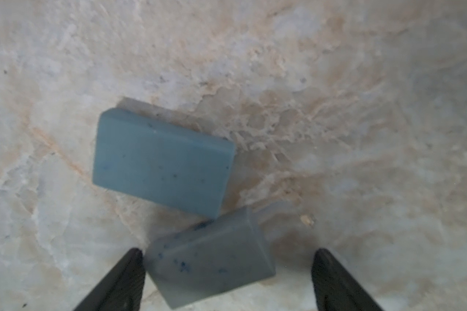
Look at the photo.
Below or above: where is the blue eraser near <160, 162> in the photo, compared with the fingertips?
Above.

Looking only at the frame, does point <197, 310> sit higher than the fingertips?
No.

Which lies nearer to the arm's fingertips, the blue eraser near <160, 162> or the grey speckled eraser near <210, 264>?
The grey speckled eraser.

